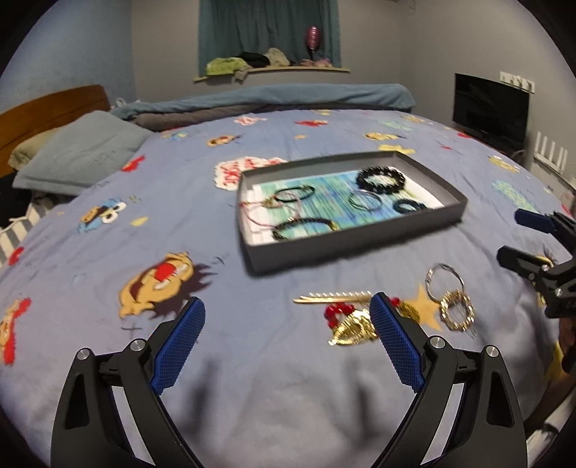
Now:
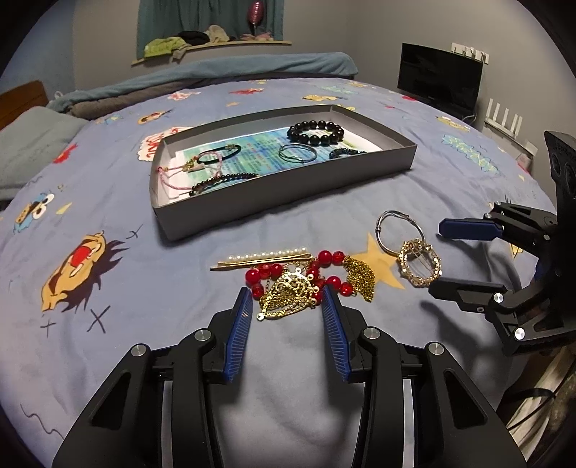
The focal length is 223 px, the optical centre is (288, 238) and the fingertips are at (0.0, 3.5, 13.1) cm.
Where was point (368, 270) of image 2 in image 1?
[416, 314]
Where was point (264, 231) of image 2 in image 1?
[338, 275]
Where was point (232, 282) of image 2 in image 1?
[311, 314]
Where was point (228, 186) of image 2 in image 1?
[312, 235]
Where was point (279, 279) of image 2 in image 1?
[349, 316]
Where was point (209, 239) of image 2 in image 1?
[291, 276]
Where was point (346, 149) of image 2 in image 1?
[407, 200]
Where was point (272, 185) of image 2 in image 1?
[347, 237]
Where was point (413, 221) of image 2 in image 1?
[457, 273]
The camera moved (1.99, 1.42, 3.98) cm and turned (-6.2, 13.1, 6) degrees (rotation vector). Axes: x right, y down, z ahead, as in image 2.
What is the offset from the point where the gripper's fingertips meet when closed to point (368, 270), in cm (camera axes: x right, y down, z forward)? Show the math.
Same point in image 1: (416, 314)
Lens distortion: too large to triangulate
Depth ≈ 14.4 cm
Right of the camera ≈ 5.5 cm
Down from the camera ≈ 2.2 cm
Offset = (right, down, depth) - fingertips = (5.5, 2.2, 14.4) - (0.0, 3.5, 13.1) = (5.5, -1.3, 1.3) cm
Between the fingers? no
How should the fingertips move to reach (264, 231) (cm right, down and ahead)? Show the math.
Same point in image 1: (338, 275)
Lens distortion: too large to triangulate
Depth ≈ 16.7 cm
Right of the camera = (x - centre x) · depth / focal length = (264 - 288) · 16.7 / 223 = -1.8 cm
Down from the camera = (y - centre y) · depth / focal length = (231 - 238) · 16.7 / 223 = -0.5 cm
Offset = (right, down, depth) - fingertips = (-1.8, -0.5, 16.7) - (0.0, 3.5, 13.1) = (-1.8, -4.0, 3.6) cm
Between the fingers? no
